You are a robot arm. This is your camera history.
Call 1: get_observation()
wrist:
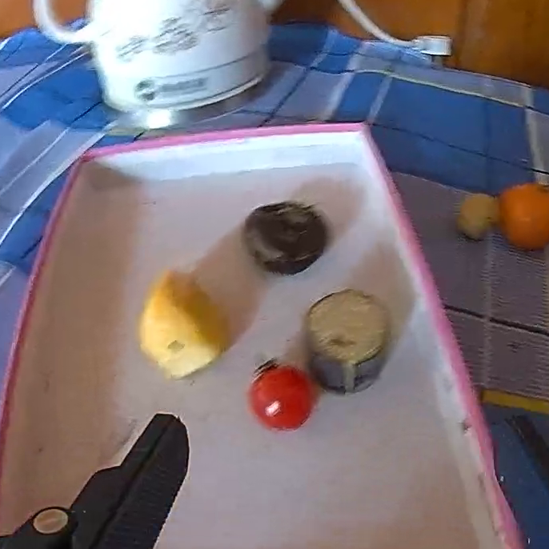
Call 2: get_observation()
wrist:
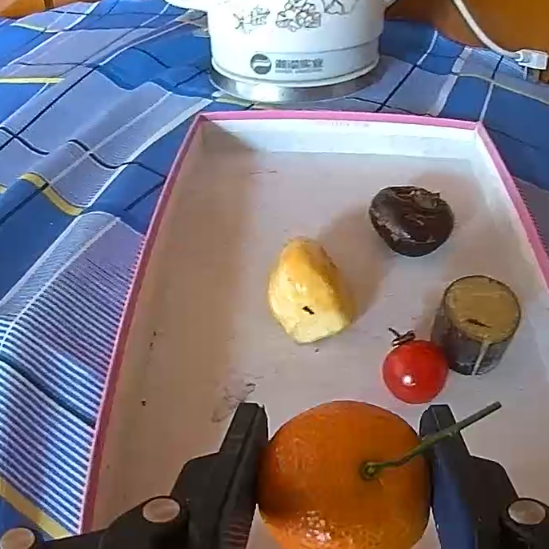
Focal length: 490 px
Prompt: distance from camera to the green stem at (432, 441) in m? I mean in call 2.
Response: 0.096 metres

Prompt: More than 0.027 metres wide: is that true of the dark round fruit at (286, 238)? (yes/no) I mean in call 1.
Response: Yes

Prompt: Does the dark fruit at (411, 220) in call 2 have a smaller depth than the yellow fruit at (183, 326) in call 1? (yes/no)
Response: No

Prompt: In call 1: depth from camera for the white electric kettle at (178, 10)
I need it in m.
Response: 0.298 metres

